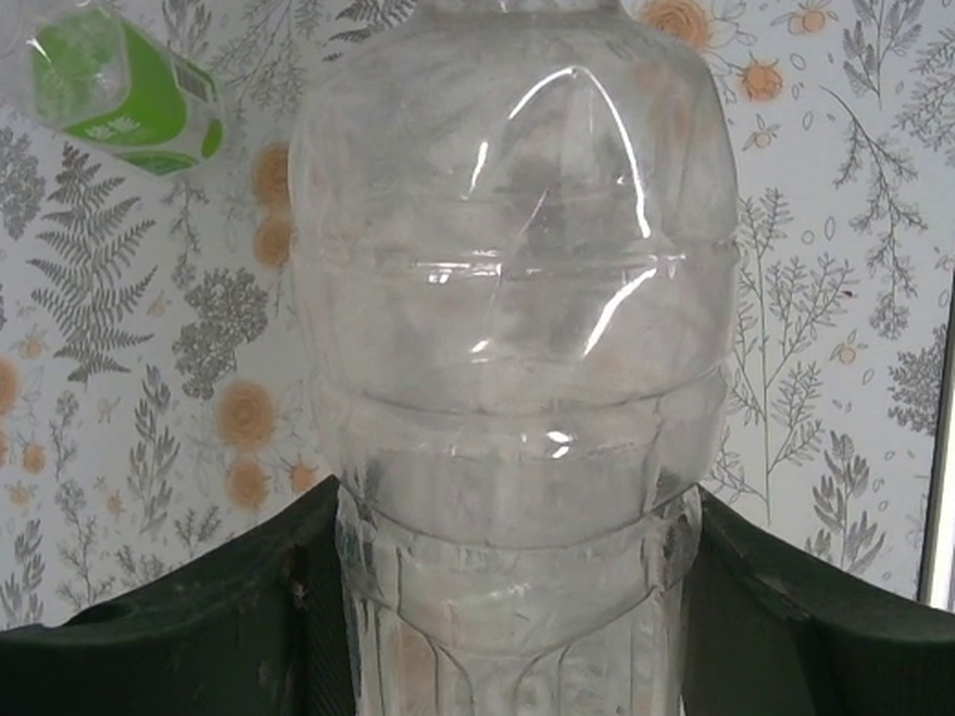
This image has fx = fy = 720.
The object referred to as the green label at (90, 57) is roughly one hundred two millimetres long.
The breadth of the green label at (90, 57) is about sixty millimetres.
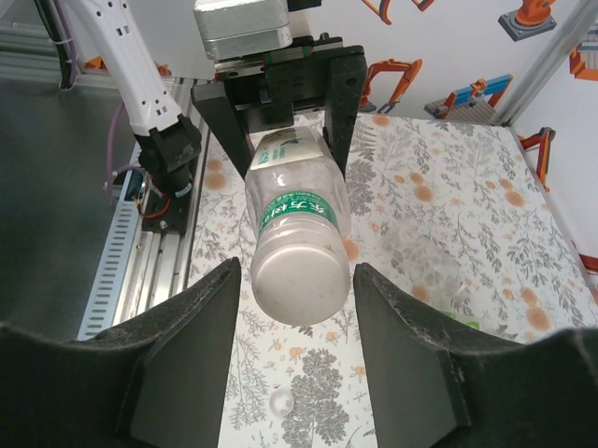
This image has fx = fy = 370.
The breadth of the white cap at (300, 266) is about thirty-nine millimetres.
